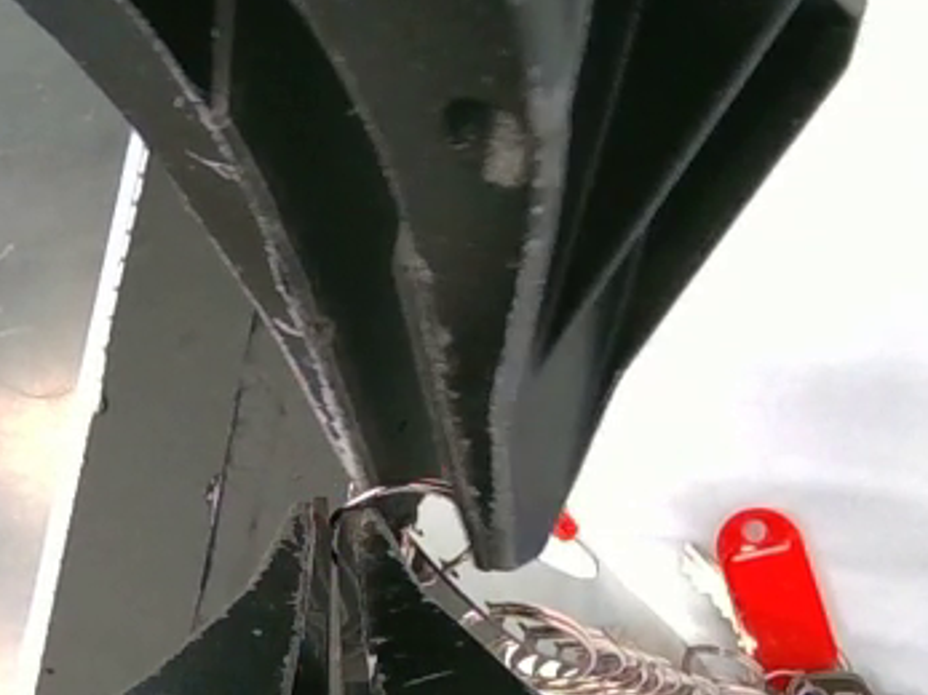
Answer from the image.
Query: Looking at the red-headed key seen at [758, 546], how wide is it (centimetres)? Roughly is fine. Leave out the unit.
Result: 2
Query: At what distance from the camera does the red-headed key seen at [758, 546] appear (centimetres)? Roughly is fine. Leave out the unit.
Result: 28
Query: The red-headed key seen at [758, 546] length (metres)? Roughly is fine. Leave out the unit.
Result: 0.04
